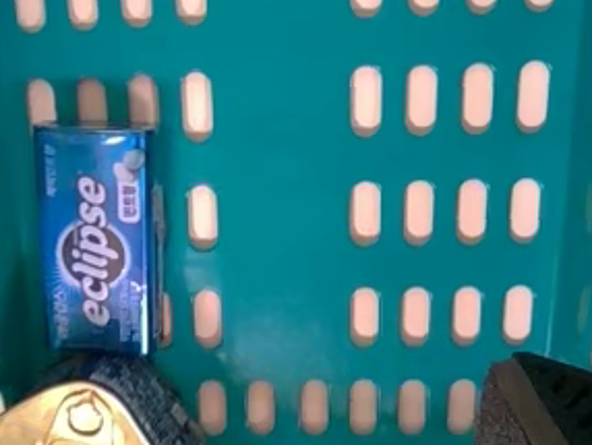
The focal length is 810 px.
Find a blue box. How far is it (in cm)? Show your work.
Pixel: (100, 203)
Edges: (96, 129), (104, 350)
Apparent span = √((104 - 96)² + (350 - 129)²) = 221 px
True span ≈ 7.4 cm
Depth = focal length × true span / apparent span = 810 × 7.4 / 221 = 27.1 cm
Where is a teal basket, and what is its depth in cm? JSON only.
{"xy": [491, 90], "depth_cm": 26.2}
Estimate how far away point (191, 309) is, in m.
0.293
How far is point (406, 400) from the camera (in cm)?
29.7
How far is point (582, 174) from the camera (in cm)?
26.0
